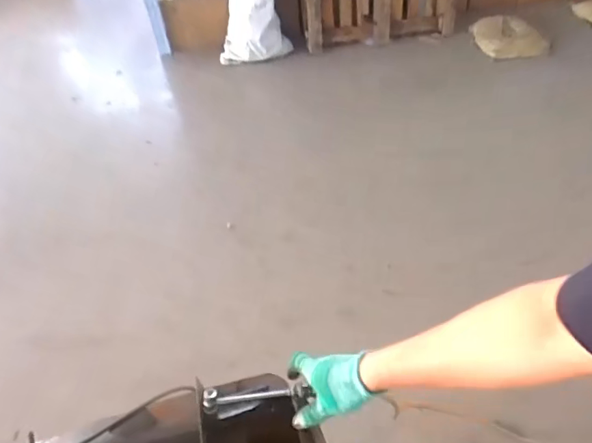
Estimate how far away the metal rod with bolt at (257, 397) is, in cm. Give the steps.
Edge pixels: (202, 408), (311, 388)
Actual span: about 15.2 cm
Apparent span = sqrt((311 - 202)^2 + (408 - 388)^2) = 111 px
Focal length: about 460 px
Depth = focal length * actual span / apparent span = 460 * 15.2 / 111 = 63.0 cm
